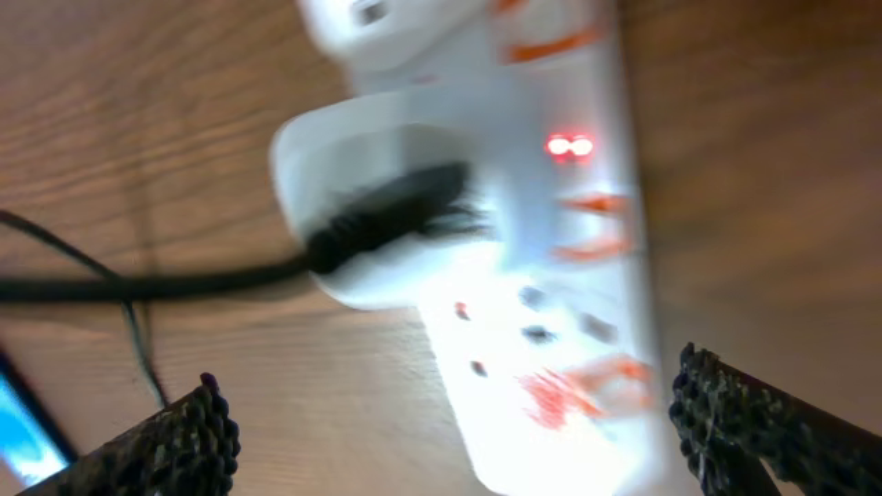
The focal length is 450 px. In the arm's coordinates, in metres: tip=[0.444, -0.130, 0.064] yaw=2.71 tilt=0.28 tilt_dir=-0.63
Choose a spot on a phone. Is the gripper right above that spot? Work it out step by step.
Phone: at (37, 453)
Going straight down, the gripper lands at: (481, 302)
Offset right in the picture ~ -0.310 m
Offset up in the picture ~ -0.182 m
Picture right, in the arm's axes = (cos(yaw), sin(yaw)) = (cos(2.71), sin(2.71)) = (-0.908, 0.418)
Picture up, in the arm's axes = (-sin(yaw), cos(yaw)) = (-0.418, -0.908)
Move = offset right * picture right + offset up * picture up = -0.310 * (-0.908, 0.418) + (-0.182) * (-0.418, -0.908) = (0.358, 0.036) m
Goal = tip + move = (0.444, -0.130) + (0.358, 0.036) = (0.802, -0.094) m
Length of the move = sqrt(0.358**2 + 0.036**2) = 0.360 m
Lined up (within 0.02 m)? 0.360 >= 0.02, so no
